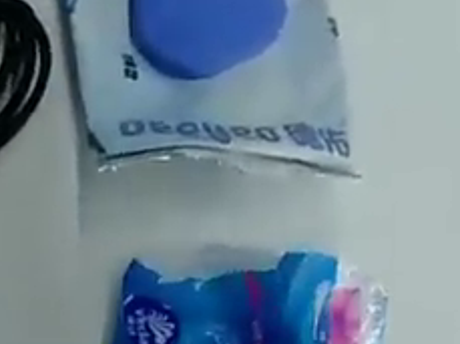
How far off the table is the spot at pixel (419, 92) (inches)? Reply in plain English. It's 0.0 inches up.
